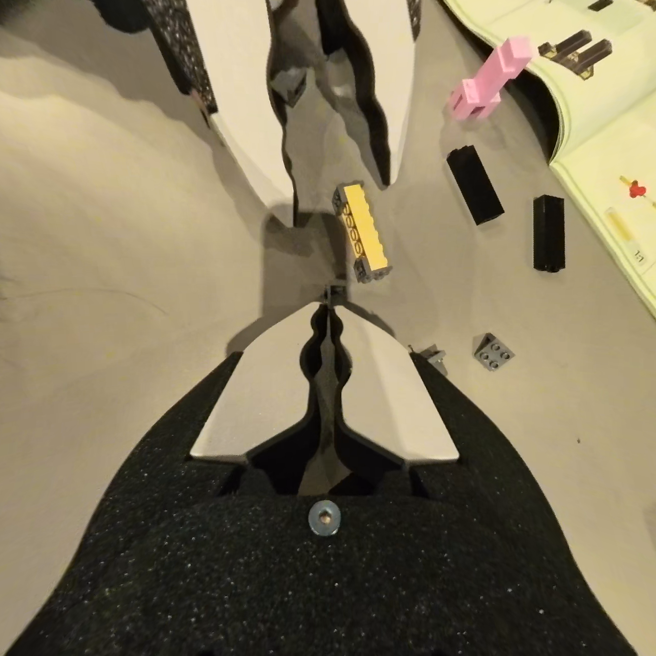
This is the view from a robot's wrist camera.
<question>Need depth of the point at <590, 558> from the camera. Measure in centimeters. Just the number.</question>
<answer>16.9</answer>
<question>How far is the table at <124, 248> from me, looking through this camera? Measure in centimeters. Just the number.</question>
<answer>14.3</answer>
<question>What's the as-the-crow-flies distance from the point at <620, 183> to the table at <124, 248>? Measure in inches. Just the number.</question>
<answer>13.1</answer>
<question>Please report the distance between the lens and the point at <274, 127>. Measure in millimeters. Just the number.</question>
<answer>114</answer>
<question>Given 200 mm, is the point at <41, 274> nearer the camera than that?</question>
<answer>Yes</answer>
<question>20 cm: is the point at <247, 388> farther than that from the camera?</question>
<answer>No</answer>
